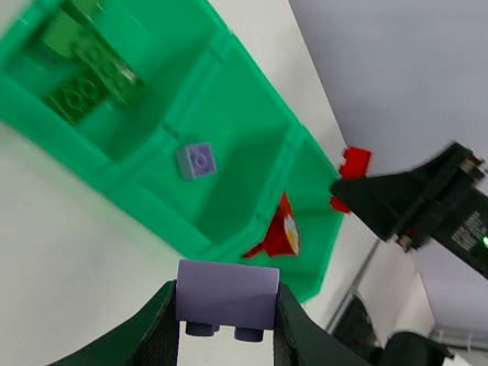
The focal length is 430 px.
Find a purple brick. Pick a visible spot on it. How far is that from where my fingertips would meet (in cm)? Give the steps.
Where the fingertips would meet: at (227, 289), depth ≈ 14.9 cm
Purple brick: at (229, 290), depth ≈ 13.5 cm
Forward = object depth - fingertip depth = 13.5 - 14.9 = -1.4 cm
Right of the fingertips ≈ 0.1 cm
Down from the fingertips ≈ -0.1 cm
Distance = sqrt(forward^2 + right^2 + down^2) = sqrt((-1.4)^2 + 0.1^2 + (-0.1)^2) = 1.4 cm
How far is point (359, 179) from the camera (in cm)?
38.7
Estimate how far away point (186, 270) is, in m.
0.14
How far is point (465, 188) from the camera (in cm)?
33.5
